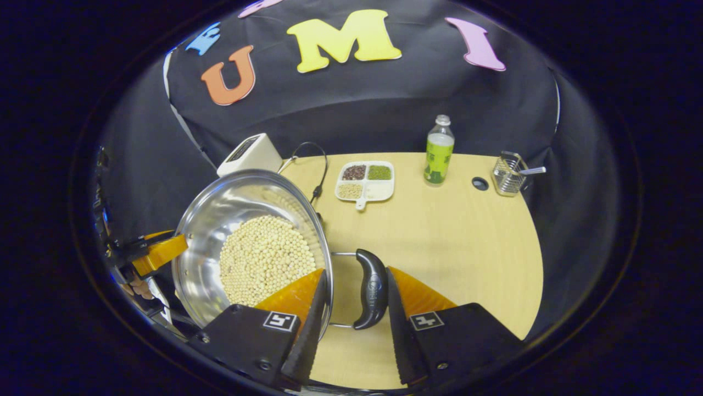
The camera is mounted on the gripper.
**Point (210, 244) is it farther from camera than the table located at (467, 247)? (Y/N)**
N

**What depth would a depth sensor at the camera report for point (265, 326)? Tell me briefly.**
Roughly 0.055m.

**What depth would a depth sensor at the camera report for point (428, 174)? Tell me briefly.**
Point (428, 174) sits about 0.431m away.

**I want to know how far point (210, 244) is from the table located at (467, 247). Tell me briefly.**
About 0.498m.

